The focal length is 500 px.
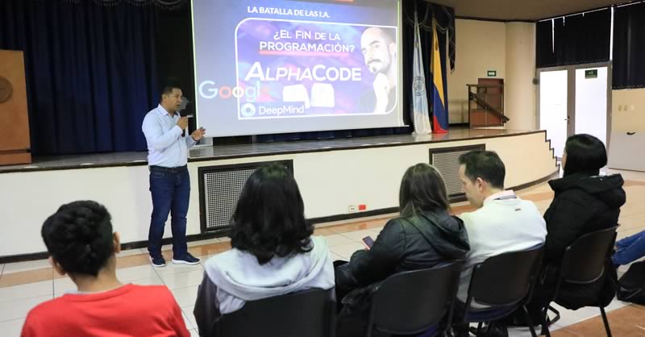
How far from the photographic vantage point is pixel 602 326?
2.75m

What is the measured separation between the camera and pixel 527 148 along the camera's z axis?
728 cm

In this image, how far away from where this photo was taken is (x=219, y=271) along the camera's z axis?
4.95ft

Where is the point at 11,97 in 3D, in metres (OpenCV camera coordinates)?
(-2.63, -0.60, 4.25)

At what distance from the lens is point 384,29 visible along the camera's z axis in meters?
6.93

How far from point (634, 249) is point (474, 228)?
178 cm

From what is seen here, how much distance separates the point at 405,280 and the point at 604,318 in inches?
50.0

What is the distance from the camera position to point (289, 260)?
1.58 meters

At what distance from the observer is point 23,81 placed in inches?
170

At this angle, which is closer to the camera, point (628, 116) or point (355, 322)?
point (355, 322)

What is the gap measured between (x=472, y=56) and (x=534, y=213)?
7759 millimetres

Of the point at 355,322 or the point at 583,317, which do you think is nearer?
the point at 355,322

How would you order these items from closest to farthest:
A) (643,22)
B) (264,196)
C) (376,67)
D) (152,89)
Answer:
(264,196) → (152,89) → (376,67) → (643,22)

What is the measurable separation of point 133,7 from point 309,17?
2051mm

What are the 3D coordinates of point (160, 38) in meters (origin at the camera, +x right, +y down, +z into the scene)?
(-1.89, -1.51, 5.82)

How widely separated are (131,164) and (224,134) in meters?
1.46

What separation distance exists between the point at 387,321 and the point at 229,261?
0.65 m

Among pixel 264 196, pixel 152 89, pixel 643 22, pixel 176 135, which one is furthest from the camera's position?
pixel 643 22

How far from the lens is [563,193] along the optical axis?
235cm

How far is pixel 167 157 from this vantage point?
385cm

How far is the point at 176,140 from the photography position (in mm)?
3869

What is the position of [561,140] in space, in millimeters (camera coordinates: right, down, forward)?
(4873, -567, 10227)

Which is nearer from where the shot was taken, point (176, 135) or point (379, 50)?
point (176, 135)
